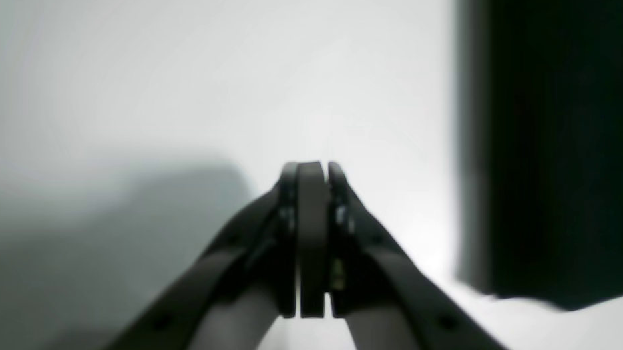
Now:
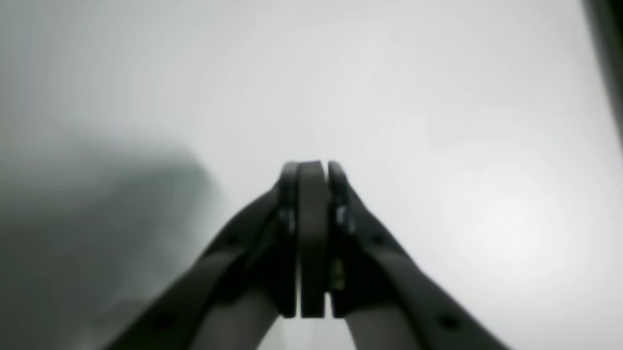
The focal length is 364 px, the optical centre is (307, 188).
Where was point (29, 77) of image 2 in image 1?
out of view
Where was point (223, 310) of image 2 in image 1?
on the gripper
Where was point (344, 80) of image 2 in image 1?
[169, 126]
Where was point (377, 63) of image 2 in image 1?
[212, 105]
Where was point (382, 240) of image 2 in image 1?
on the gripper
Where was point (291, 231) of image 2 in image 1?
on the gripper
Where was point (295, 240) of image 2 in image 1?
on the gripper
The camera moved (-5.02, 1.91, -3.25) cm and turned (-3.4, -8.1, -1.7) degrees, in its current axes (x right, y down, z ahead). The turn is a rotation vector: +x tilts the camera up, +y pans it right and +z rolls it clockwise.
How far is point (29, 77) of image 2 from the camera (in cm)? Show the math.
Match in image 1: out of view, so can't triangulate
Depth by eye: about 17.5 cm
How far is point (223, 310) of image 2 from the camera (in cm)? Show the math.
Match in image 1: it moves with the camera, so can't triangulate
Depth by eye: about 7.0 cm
